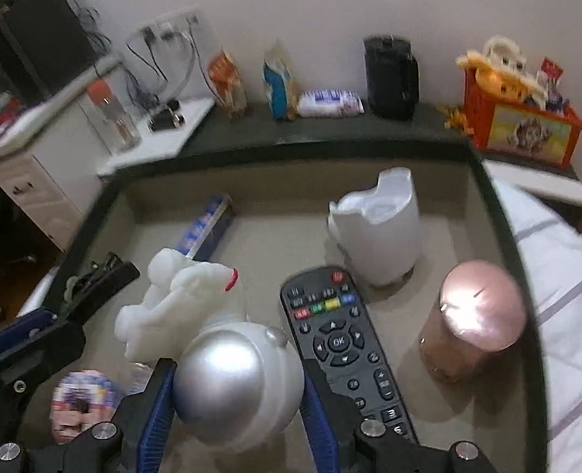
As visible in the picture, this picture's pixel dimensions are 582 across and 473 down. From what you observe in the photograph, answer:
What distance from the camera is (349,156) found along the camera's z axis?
0.730 ft

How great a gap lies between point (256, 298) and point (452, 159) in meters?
0.17

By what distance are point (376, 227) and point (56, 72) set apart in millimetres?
1085

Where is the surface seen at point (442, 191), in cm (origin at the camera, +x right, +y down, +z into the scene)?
(11.1, -3.6, 22.5)

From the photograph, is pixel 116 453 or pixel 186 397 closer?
pixel 116 453

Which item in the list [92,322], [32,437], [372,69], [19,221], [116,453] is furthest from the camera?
[19,221]

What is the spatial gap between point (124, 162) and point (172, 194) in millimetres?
804

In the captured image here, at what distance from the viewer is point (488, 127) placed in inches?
28.10

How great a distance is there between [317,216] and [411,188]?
84mm

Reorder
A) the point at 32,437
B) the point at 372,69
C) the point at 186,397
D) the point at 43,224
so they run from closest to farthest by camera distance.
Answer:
1. the point at 186,397
2. the point at 32,437
3. the point at 372,69
4. the point at 43,224

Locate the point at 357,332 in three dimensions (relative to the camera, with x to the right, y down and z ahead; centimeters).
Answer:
(3.6, 4.9, 16.6)

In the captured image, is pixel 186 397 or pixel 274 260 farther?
pixel 274 260

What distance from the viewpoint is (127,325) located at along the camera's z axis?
99mm

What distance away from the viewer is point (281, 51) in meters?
0.89

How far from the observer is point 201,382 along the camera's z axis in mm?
86

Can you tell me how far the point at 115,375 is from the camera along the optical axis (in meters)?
0.18

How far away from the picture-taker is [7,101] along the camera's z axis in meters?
1.02

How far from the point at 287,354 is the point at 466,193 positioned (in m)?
0.18

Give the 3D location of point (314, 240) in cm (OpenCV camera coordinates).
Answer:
(1.6, 0.3, 23.1)

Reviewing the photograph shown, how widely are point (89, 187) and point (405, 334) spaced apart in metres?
1.04

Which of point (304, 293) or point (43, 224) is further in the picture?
point (43, 224)

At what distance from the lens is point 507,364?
13.1 cm

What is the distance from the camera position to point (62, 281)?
0.19m
